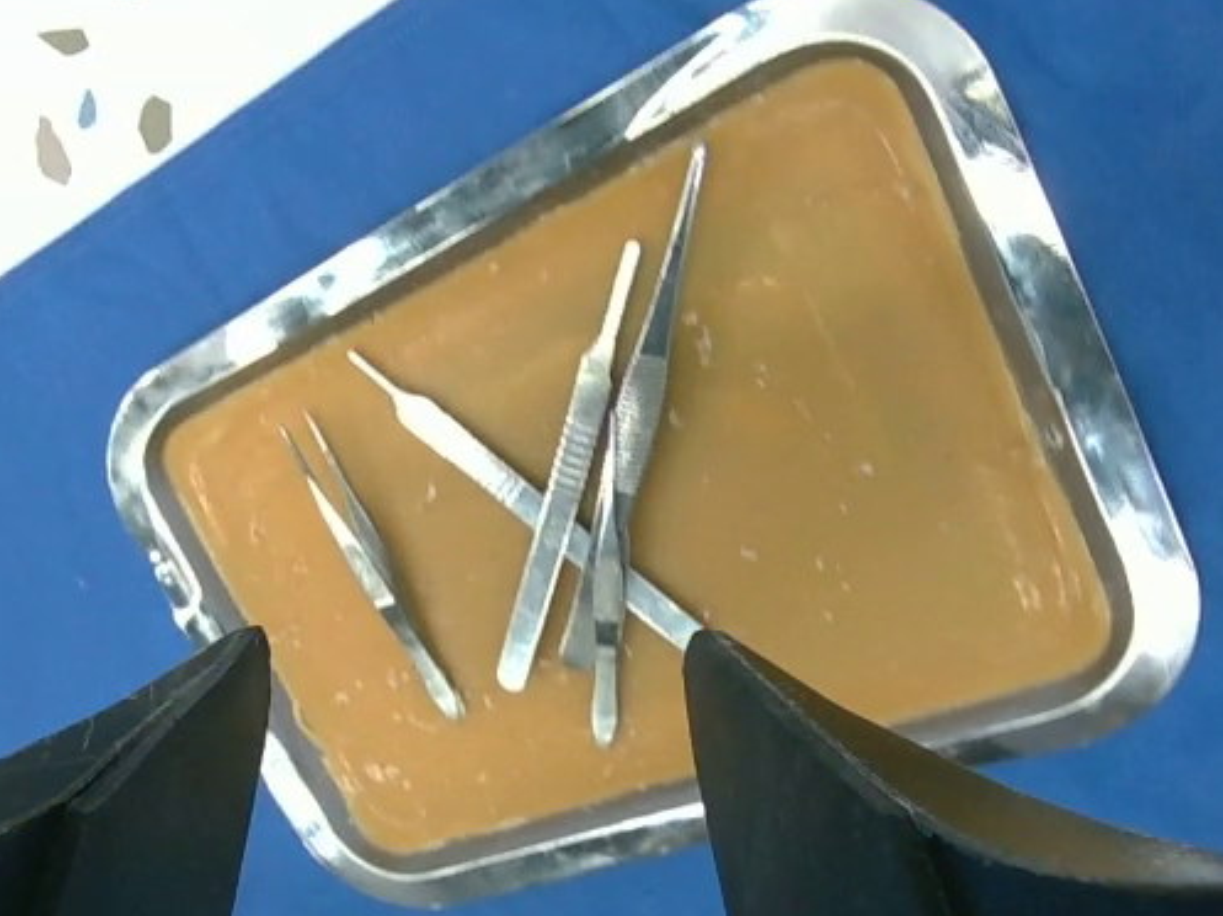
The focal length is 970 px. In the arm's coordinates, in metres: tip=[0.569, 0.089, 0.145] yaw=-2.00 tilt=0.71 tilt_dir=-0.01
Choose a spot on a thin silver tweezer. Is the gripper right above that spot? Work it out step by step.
Thin silver tweezer: at (358, 540)
Spot straight below the gripper: (623, 512)
Error right in the picture ≈ -0.081 m
Error up in the picture ≈ -0.016 m
Picture right, in the arm's axes = (cos(yaw), sin(yaw)) = (cos(-2.00), sin(-2.00)) = (-0.416, -0.909)
Picture up, in the arm's axes = (-sin(yaw), cos(yaw)) = (0.909, -0.416)
Move = error right * picture right + error up * picture up = -0.081 * (-0.416, -0.909) + (-0.016) * (0.909, -0.416) = (0.019, 0.080) m
New position = tip + move = (0.569, 0.089) + (0.019, 0.080) = (0.588, 0.169) m
Distance to move = sqrt(0.019^2 + 0.080^2) = 0.082 m
Lined up (within 0.02 m)? 0.082 >= 0.02, so no
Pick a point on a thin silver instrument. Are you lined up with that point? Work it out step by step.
Thin silver instrument: at (594, 375)
Spot straight below the gripper: (623, 512)
Error right in the picture ≈ -0.009 m
Error up in the picture ≈ 0.034 m
Picture right, in the arm's axes = (cos(yaw), sin(yaw)) = (cos(-2.00), sin(-2.00)) = (-0.416, -0.909)
Picture up, in the arm's axes = (-sin(yaw), cos(yaw)) = (0.909, -0.416)
Move = error right * picture right + error up * picture up = -0.009 * (-0.416, -0.909) + 0.034 * (0.909, -0.416) = (0.035, -0.006) m
New position = tip + move = (0.569, 0.089) + (0.035, -0.006) = (0.604, 0.083) m
Distance to move = sqrt(0.035^2 + (-0.006)^2) = 0.036 m
Lined up (within 0.02 m)? 0.036 >= 0.02, so no
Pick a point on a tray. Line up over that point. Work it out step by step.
Tray: at (828, 18)
Spot straight below the gripper: (623, 512)
Error right in the picture ≈ 0.042 m
Error up in the picture ≈ 0.112 m
Picture right, in the arm's axes = (cos(yaw), sin(yaw)) = (cos(-2.00), sin(-2.00)) = (-0.416, -0.909)
Picture up, in the arm's axes = (-sin(yaw), cos(yaw)) = (0.909, -0.416)
Move = error right * picture right + error up * picture up = 0.042 * (-0.416, -0.909) + 0.112 * (0.909, -0.416) = (0.084, -0.085) m
New position = tip + move = (0.569, 0.089) + (0.084, -0.085) = (0.653, 0.004) m
Distance to move = sqrt(0.084^2 + (-0.085)^2) = 0.120 m
Lined up already (within 0.02 m)? 0.120 >= 0.02, so no
